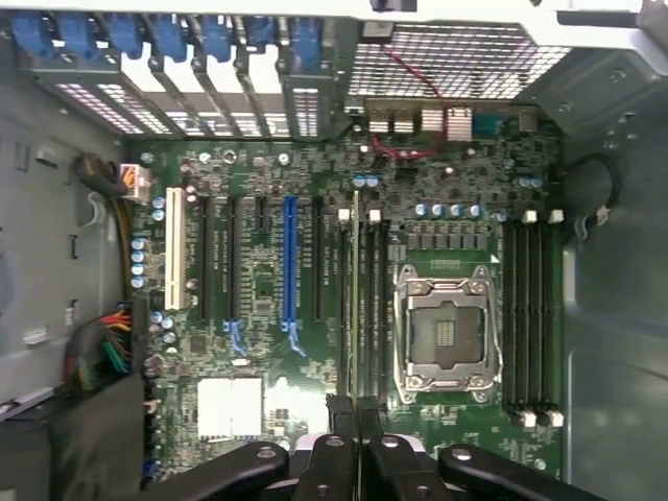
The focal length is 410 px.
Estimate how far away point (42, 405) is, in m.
0.205
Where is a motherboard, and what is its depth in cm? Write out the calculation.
Pixel: (290, 326)
Endpoints: (149, 301), (559, 296)
Apparent size = √((559 − 149)² + (301 − 296)²) = 410 px
Physical size ≈ 30.8 cm
Depth = focal length × physical size ÷ apparent size = 410 × 30.8 ÷ 410 = 30.8 cm
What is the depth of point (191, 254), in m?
0.304
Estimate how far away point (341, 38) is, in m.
0.198
